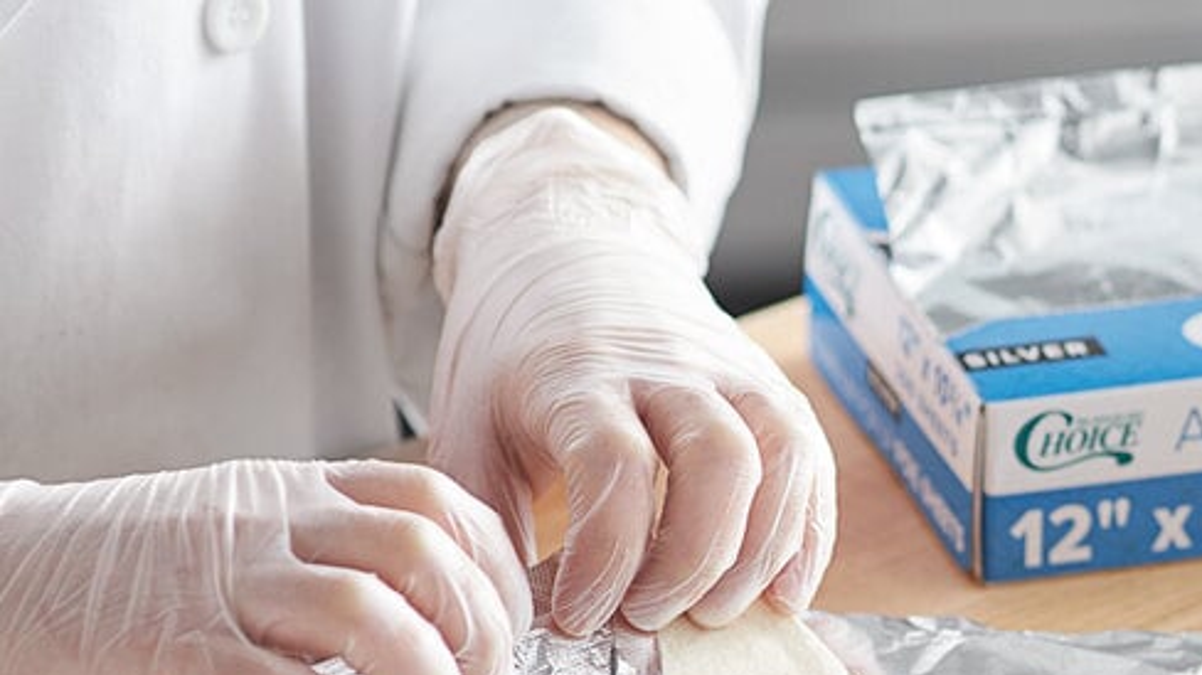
Point column 360, row 523 vs point column 1087, row 557, which is nearer the lens?

Pretty sure it's point column 360, row 523.

Depth estimate for the clear plastic glove near column 619, row 385, please.

Somewhere near 82.0 centimeters.

Measure the clear plastic glove near column 619, row 385 to point column 961, row 530, straight line.

It comes to 14.1 centimeters.

point column 397, row 545 or point column 961, row 530 nearer to camera

Point column 397, row 545 is closer.

